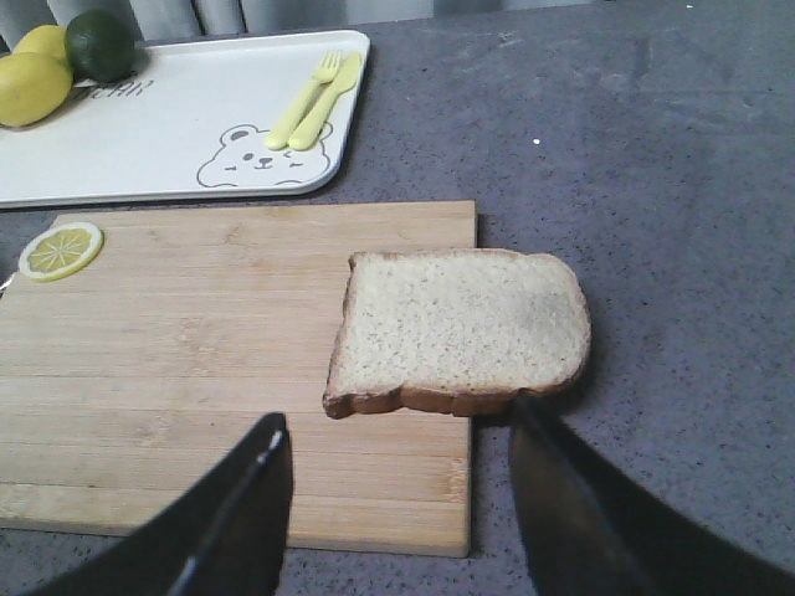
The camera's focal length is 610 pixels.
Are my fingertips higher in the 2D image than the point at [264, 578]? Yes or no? yes
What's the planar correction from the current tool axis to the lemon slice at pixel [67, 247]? 9.5 in left / 2.4 in down
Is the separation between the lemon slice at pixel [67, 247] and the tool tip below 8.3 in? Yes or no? no
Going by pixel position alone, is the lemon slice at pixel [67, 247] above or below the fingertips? above
